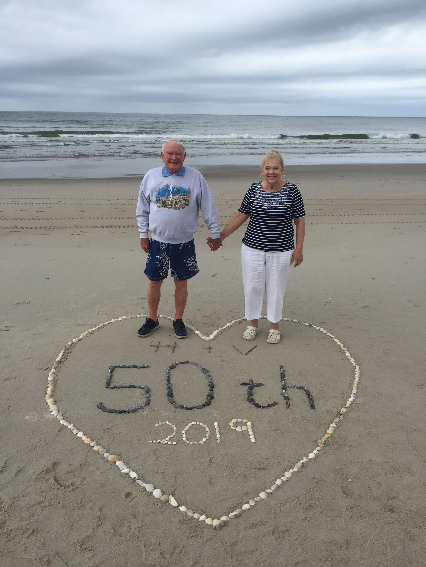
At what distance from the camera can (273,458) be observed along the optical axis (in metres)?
2.83

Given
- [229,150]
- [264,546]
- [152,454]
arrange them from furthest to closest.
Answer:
1. [229,150]
2. [152,454]
3. [264,546]

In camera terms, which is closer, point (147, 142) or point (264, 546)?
point (264, 546)

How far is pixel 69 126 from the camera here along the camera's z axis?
136 ft

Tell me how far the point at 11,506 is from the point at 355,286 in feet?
16.2

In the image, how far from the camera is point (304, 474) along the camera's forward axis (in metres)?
2.71

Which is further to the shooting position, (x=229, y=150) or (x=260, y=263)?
(x=229, y=150)

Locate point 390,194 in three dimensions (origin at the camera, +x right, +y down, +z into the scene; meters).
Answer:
(5.30, -2.66, 11.88)

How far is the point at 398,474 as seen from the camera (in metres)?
2.71

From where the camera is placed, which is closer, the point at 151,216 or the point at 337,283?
the point at 151,216

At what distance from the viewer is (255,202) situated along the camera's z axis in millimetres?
3889

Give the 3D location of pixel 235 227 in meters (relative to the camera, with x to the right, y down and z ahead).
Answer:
(0.23, -0.58, 4.11)

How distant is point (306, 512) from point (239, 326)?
2.44m

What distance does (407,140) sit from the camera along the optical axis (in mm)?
36750

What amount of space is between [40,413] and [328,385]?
8.22ft

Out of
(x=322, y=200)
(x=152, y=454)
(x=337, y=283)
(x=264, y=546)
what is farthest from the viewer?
(x=322, y=200)

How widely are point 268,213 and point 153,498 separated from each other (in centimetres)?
260

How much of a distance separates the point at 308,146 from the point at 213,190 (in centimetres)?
1985

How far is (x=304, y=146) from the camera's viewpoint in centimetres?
2986

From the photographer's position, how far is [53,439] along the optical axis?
2.99 m

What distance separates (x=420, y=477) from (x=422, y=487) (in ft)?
0.25

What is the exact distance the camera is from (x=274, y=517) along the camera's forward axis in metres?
2.40

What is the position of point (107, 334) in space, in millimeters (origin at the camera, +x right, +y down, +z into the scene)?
(-1178, 575, 4457)
